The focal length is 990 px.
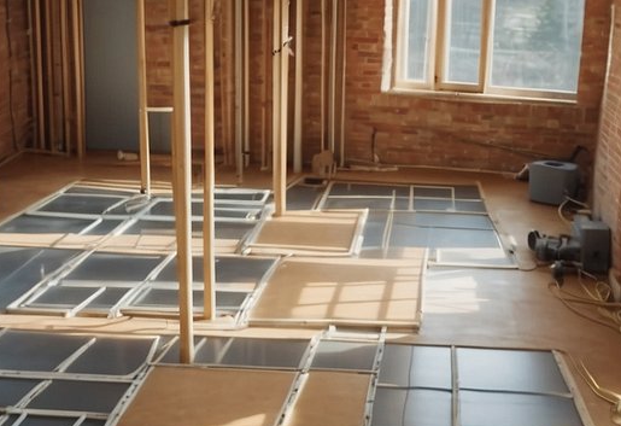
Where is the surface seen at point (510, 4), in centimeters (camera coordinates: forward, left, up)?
(1003, -199, 210)

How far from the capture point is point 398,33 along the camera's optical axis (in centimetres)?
1046

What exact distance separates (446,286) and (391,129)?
12.1 feet

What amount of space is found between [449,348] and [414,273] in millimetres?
1311

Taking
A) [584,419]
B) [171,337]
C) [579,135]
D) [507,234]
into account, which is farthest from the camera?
[579,135]

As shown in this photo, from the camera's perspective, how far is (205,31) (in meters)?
5.81

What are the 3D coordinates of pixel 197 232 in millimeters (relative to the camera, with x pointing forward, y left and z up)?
(8071, 938, -157)

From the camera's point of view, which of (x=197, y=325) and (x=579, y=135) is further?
(x=579, y=135)

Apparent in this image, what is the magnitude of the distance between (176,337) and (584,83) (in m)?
5.44

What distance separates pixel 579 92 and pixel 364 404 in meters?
5.60

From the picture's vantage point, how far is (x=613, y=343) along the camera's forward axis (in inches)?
248

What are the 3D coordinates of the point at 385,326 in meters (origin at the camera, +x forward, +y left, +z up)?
(6.37, -0.47, -0.72)

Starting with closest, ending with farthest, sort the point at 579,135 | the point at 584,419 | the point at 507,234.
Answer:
the point at 584,419
the point at 507,234
the point at 579,135

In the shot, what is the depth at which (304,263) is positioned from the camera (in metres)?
7.53

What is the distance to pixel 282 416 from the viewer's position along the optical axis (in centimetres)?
512

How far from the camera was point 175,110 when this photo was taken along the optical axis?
5419 mm

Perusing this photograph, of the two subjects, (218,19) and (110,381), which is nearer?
(110,381)

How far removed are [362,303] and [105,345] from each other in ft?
5.79

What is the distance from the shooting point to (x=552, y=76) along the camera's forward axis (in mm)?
10121

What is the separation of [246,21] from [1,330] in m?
5.12

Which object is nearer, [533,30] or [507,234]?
[507,234]

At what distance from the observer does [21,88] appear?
10.9 meters

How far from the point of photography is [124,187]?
9705mm
